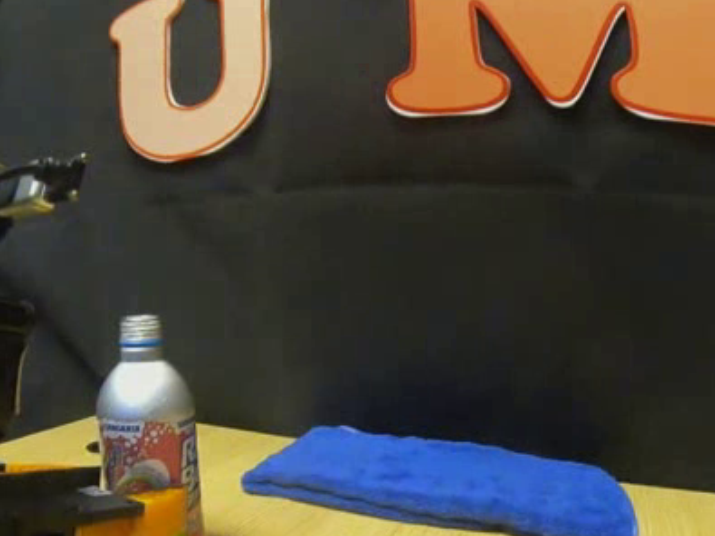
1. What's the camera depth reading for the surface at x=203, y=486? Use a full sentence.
Measured from the camera, the surface at x=203, y=486 is 50.3cm away.
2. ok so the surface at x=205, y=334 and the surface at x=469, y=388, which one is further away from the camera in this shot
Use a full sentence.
Of the surface at x=205, y=334 and the surface at x=469, y=388, the more remote from the camera is the surface at x=205, y=334.
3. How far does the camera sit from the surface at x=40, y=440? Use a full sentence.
Along the camera's viewing axis, the surface at x=40, y=440 is 64.3cm out.
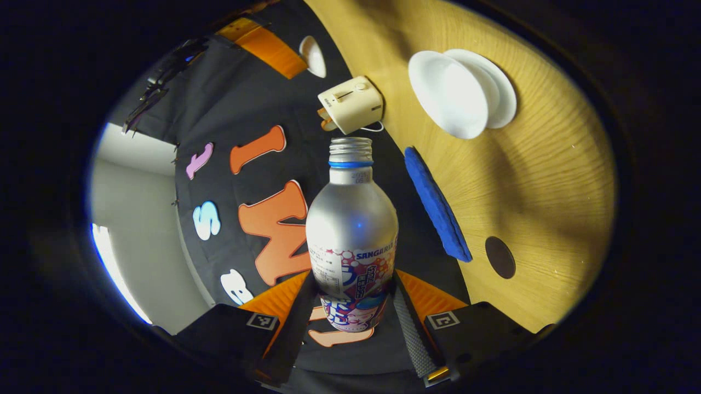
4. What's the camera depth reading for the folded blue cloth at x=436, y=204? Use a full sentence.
Measured from the camera, the folded blue cloth at x=436, y=204 is 36.3cm away.
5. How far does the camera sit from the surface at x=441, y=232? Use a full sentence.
Along the camera's viewing axis, the surface at x=441, y=232 is 40.1cm out.
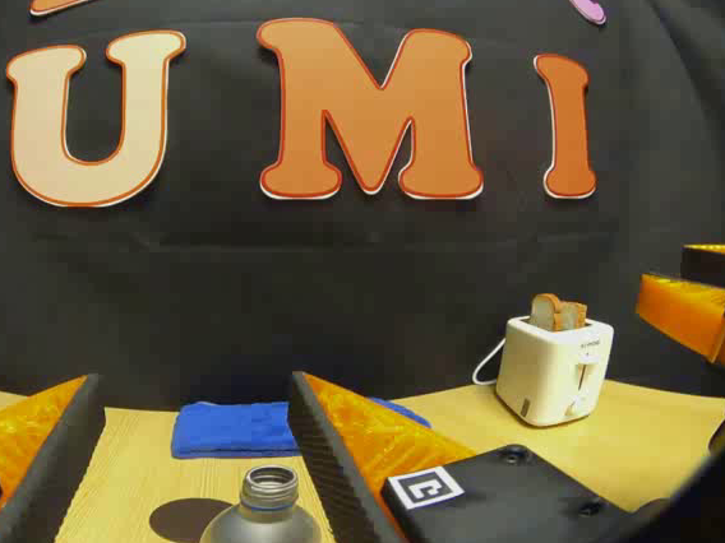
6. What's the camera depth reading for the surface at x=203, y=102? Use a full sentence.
Measured from the camera, the surface at x=203, y=102 is 49.2cm away.
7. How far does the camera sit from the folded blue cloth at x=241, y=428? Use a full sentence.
Along the camera's viewing axis, the folded blue cloth at x=241, y=428 is 49.9cm out.
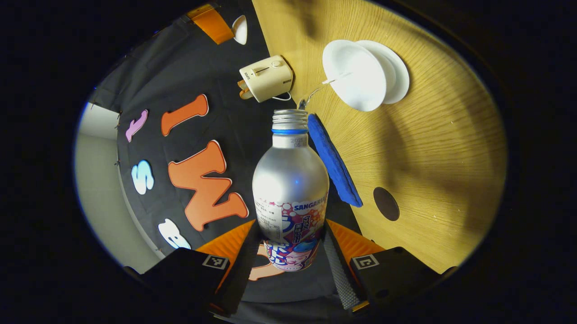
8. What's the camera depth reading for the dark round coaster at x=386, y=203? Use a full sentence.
Measured from the camera, the dark round coaster at x=386, y=203 is 23.9cm away.
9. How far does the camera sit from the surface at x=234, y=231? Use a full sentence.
Along the camera's viewing axis, the surface at x=234, y=231 is 11.3cm out.
